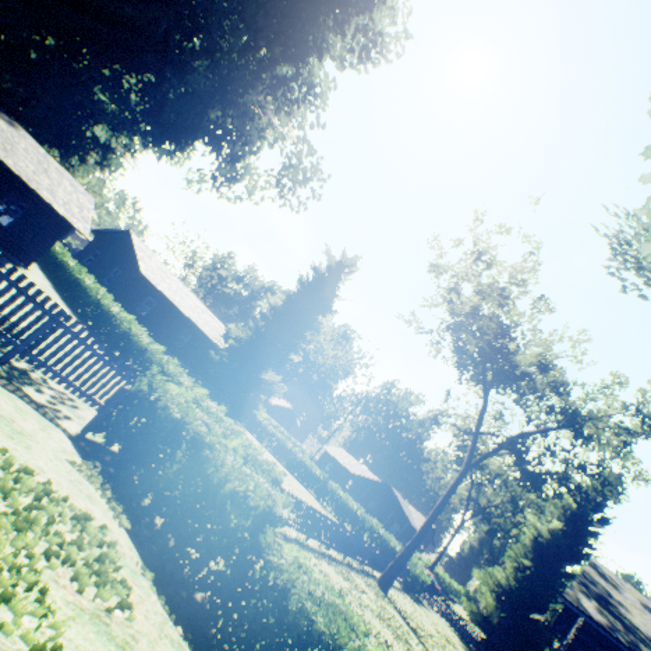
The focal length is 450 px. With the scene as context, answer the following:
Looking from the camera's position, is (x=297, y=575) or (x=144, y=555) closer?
(x=297, y=575)

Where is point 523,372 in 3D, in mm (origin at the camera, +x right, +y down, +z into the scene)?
(13209, 3285, 29721)

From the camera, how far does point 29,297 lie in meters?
8.24

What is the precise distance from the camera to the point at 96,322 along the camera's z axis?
981 inches

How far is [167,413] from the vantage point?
9331mm

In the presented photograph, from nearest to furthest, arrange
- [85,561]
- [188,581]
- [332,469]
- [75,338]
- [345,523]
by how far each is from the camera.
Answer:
[85,561] → [188,581] → [75,338] → [345,523] → [332,469]

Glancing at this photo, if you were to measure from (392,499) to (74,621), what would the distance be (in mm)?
65383

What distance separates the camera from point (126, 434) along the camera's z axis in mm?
9405

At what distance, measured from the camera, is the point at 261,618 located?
19.7 feet

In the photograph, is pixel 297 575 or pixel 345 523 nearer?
pixel 297 575

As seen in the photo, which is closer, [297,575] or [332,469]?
[297,575]

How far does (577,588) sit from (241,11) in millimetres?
20907

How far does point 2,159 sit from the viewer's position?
21.9 meters

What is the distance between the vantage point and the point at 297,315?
4348cm

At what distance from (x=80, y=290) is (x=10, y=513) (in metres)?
28.0

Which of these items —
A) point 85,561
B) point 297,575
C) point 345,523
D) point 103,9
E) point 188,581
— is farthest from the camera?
point 345,523

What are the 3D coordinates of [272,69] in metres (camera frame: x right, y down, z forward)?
(-1.99, -9.52, 17.18)

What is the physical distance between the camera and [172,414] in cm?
922

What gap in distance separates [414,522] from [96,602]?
6858cm

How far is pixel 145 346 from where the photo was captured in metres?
23.3

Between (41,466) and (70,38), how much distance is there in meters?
20.9

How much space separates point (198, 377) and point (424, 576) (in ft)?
88.2

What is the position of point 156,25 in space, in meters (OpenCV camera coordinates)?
(-6.65, -11.72, 18.15)
